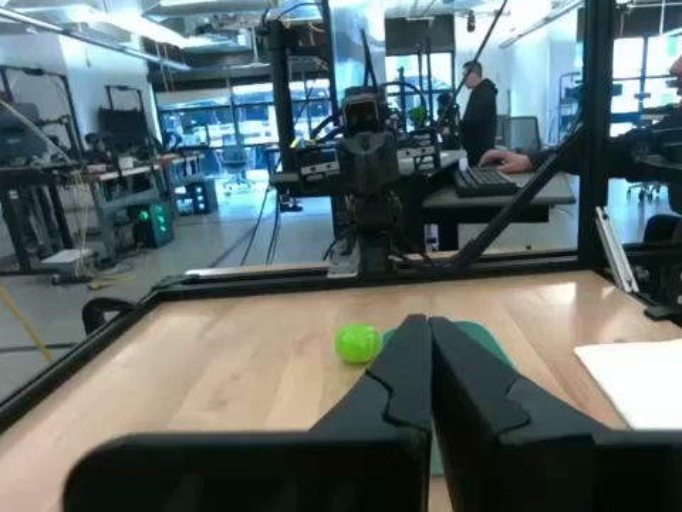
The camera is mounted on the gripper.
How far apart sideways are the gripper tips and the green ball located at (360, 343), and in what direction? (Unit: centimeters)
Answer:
4.4 centimeters to the left
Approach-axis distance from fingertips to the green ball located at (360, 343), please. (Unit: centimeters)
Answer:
about 33.9 centimeters
